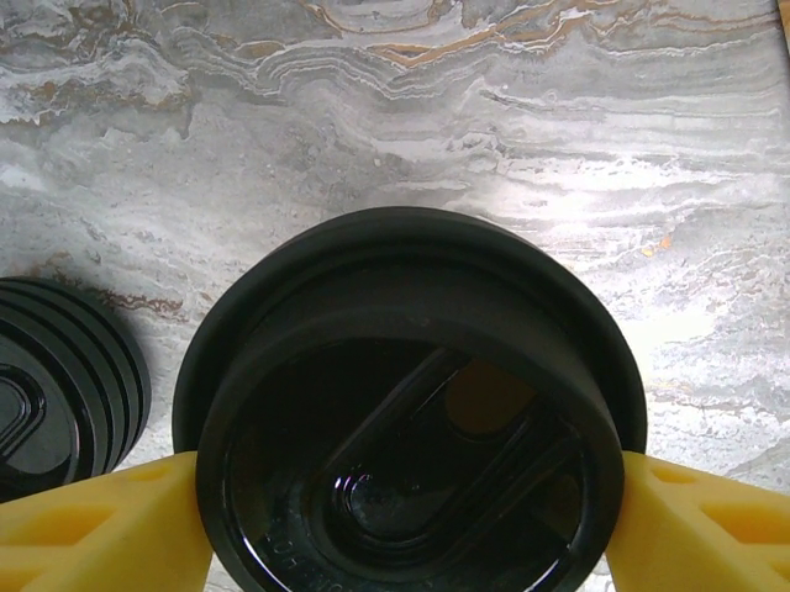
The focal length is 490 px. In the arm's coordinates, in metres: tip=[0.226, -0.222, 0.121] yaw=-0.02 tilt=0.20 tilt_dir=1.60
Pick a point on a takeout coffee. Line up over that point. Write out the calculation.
Takeout coffee: at (407, 308)
Spot straight below the gripper: (407, 478)
Error right in the picture: about -0.001 m
Error up in the picture: about 0.038 m
Picture right, in the arm's axes = (cos(yaw), sin(yaw)) = (cos(-0.02), sin(-0.02)) = (1.000, -0.020)
Picture up, in the arm's axes = (-sin(yaw), cos(yaw)) = (0.020, 1.000)
Move = error right * picture right + error up * picture up = -0.001 * (1.000, -0.020) + 0.038 * (0.020, 1.000) = (0.000, 0.038) m
Target = tip + move = (0.226, -0.222) + (0.000, 0.038) = (0.226, -0.184) m
Length of the move = sqrt(0.000^2 + 0.038^2) = 0.038 m
Lined up before the move (within 0.02 m)? 0.038 >= 0.02, so no
